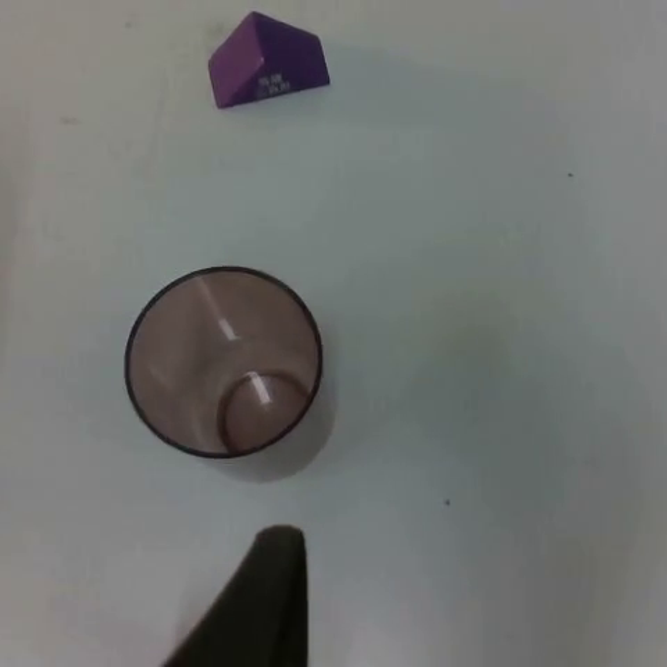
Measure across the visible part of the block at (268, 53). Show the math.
Actual span ≈ 5.9 cm
Edges: (208, 67), (319, 42)
Apparent span = √((319 − 208)² + (67 − 42)²) = 114 px
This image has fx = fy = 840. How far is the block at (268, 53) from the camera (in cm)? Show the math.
Depth = focal length × actual span / apparent span = 840 × 5.9 / 114 = 43.5 cm
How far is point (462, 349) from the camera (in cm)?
39.5
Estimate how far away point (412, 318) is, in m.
0.40
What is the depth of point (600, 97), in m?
0.43
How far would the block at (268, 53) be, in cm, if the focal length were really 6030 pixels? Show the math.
Depth = focal length × actual span / apparent span = 6030 × 5.9 / 114 = 312.1 cm
